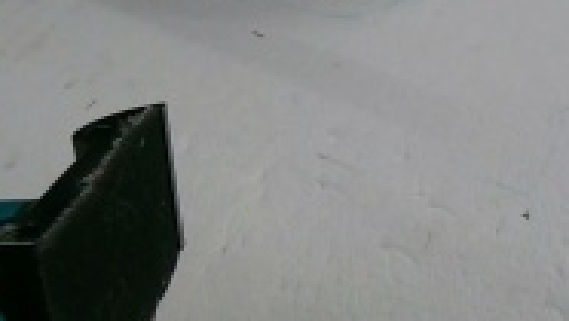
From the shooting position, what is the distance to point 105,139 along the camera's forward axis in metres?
0.097

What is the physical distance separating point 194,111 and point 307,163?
46 mm

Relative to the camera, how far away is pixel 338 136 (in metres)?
0.214

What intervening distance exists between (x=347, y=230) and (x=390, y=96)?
0.186 feet

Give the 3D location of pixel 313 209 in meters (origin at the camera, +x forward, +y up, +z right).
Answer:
(0.196, -0.014, 0.009)

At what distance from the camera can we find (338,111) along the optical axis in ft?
0.727

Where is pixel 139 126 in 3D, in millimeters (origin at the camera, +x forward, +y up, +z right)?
(102, 5, -21)

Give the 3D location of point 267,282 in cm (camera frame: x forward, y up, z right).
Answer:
(18.1, -3.3, -0.4)

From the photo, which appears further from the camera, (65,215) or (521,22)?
(521,22)

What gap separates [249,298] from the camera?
0.179 m

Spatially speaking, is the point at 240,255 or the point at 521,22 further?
the point at 521,22

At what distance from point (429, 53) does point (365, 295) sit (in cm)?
10.1

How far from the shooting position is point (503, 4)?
0.821ft

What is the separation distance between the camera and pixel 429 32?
24.4 cm

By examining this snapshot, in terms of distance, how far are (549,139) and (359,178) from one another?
62 mm

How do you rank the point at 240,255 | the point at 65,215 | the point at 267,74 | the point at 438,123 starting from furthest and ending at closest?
1. the point at 267,74
2. the point at 438,123
3. the point at 240,255
4. the point at 65,215

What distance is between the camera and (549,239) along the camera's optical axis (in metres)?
0.178

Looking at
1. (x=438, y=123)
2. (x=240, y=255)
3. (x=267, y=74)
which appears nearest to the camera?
(x=240, y=255)

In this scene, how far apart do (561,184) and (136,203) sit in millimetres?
139

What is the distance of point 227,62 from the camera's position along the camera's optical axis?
0.801 feet

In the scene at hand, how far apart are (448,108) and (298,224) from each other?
6.6 centimetres

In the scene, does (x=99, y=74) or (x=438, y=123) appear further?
(x=99, y=74)

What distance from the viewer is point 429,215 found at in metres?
0.189
